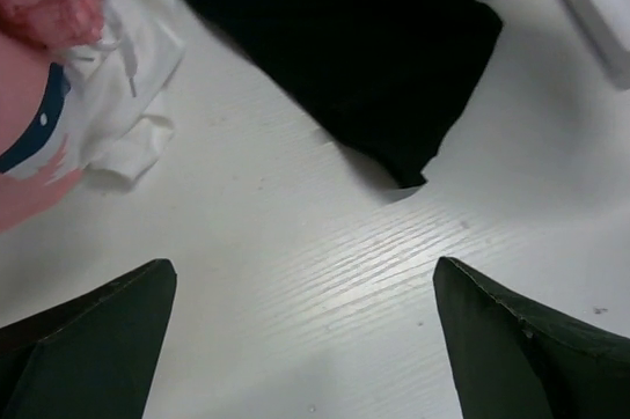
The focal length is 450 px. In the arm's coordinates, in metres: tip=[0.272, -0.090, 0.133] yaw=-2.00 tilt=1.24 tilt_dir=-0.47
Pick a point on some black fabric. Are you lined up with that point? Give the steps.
Black fabric: at (368, 26)
Going straight down, the gripper lands at: (283, 322)
Error right in the picture: about 0.060 m
Error up in the picture: about 0.227 m
Picture right, in the arm's axes = (cos(yaw), sin(yaw)) = (cos(-2.00), sin(-2.00)) = (-0.416, -0.909)
Picture up, in the arm's axes = (-sin(yaw), cos(yaw)) = (0.909, -0.416)
Move = error right * picture right + error up * picture up = 0.060 * (-0.416, -0.909) + 0.227 * (0.909, -0.416) = (0.181, -0.149) m
Goal = tip + move = (0.272, -0.090) + (0.181, -0.149) = (0.453, -0.239) m
Length of the move = sqrt(0.181^2 + (-0.149)^2) = 0.234 m
Lined up (within 0.02 m)? 0.234 >= 0.02, so no
